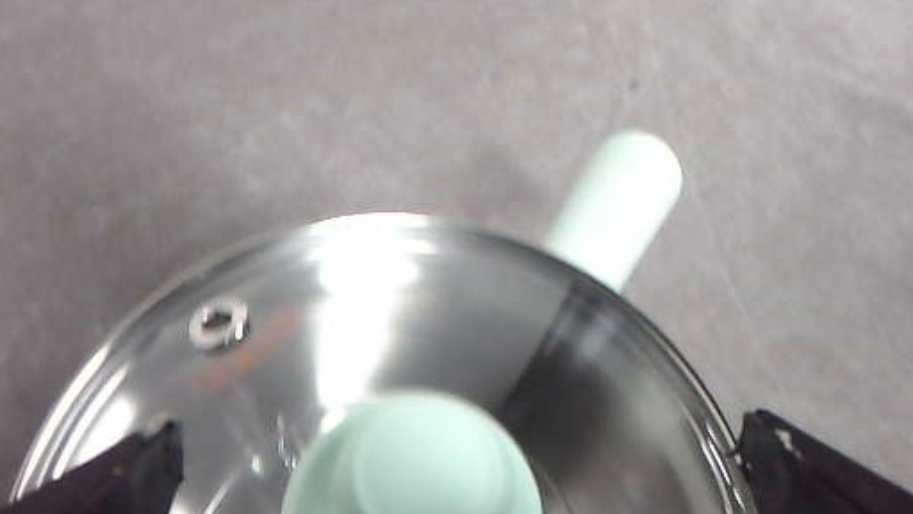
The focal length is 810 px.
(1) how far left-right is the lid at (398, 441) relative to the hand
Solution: Should be 1.2 cm to the left.
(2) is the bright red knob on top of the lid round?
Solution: It's round, but pale mint green, not red.
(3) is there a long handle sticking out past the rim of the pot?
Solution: Yes, a handle sticks out at the upper right.
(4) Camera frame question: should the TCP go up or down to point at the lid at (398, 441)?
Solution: Needs to go down.
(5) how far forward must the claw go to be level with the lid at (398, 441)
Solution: Close to 1.6 cm.
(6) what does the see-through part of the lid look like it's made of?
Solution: It looks like clear glass.
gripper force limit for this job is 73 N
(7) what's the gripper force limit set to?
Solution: 73 N
